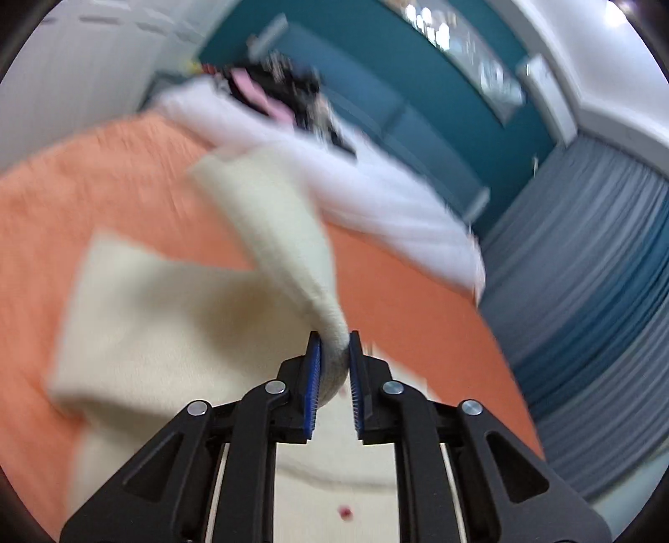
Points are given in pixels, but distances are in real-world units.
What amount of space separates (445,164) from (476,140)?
0.357 meters

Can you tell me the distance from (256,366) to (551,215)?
2239mm

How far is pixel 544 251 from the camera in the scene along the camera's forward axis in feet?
4.781

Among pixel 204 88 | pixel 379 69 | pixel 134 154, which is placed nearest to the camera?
pixel 134 154

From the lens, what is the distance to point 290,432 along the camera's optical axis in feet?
0.209

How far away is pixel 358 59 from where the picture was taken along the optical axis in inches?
44.55

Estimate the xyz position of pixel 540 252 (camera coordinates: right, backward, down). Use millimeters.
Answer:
(1547, -1489, -153)

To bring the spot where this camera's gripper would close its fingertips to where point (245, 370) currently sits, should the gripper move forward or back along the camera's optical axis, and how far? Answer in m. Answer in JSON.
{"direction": "forward", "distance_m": 0.110}

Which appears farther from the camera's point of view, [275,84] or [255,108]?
[275,84]

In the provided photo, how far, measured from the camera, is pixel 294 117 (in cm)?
80.9

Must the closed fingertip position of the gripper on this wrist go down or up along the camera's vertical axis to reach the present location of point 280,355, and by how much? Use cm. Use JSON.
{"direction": "down", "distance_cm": 5.9}

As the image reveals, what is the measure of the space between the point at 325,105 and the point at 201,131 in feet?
2.565

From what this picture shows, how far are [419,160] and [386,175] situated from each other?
80.3 cm

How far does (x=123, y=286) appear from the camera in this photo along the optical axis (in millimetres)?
206

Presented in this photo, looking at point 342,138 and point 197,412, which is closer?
point 197,412

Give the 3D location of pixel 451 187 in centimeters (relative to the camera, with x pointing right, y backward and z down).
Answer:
(84.4, -165.7, -61.5)

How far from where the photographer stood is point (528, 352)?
50.24 inches

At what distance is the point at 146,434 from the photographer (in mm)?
133

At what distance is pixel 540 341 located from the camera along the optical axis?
4.050 ft

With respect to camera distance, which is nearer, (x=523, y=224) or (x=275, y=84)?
(x=275, y=84)

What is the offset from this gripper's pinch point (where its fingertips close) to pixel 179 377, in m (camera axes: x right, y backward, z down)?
(-0.139, -0.055, 0.059)

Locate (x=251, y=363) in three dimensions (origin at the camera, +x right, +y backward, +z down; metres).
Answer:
(-0.088, -0.251, 0.096)

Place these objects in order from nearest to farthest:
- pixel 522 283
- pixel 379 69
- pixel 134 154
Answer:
pixel 134 154, pixel 379 69, pixel 522 283

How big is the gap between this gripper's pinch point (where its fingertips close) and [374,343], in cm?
33.9

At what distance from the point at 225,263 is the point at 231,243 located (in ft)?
0.163

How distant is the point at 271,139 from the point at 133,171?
0.364 meters

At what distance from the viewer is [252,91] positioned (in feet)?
1.905
